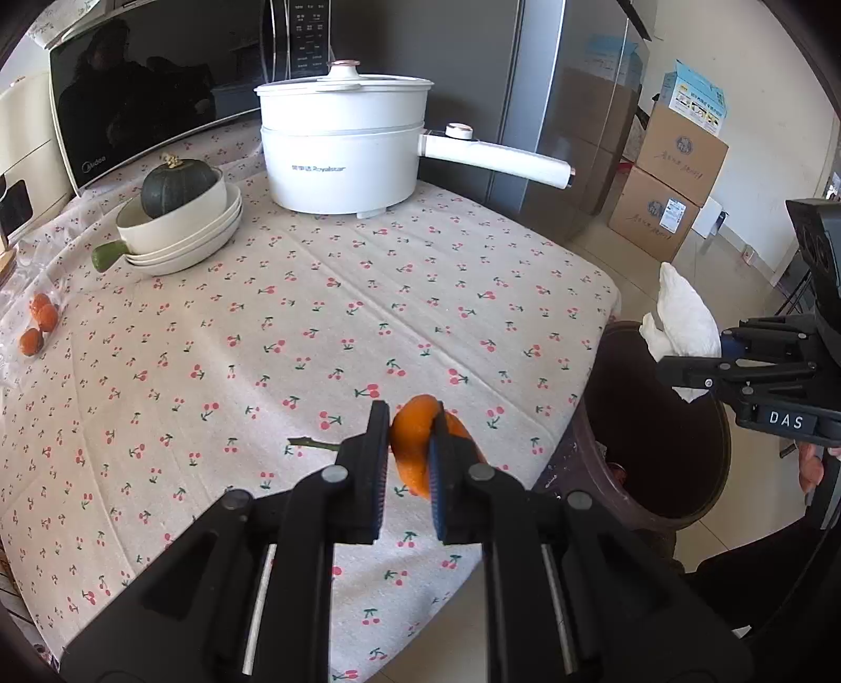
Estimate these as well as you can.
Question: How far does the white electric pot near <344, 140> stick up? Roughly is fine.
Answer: about 0.18 meters

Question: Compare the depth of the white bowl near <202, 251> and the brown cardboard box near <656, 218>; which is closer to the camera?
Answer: the white bowl

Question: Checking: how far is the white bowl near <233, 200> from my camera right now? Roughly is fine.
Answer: about 0.33 meters

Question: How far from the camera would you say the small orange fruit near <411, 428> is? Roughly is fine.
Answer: about 0.10 meters

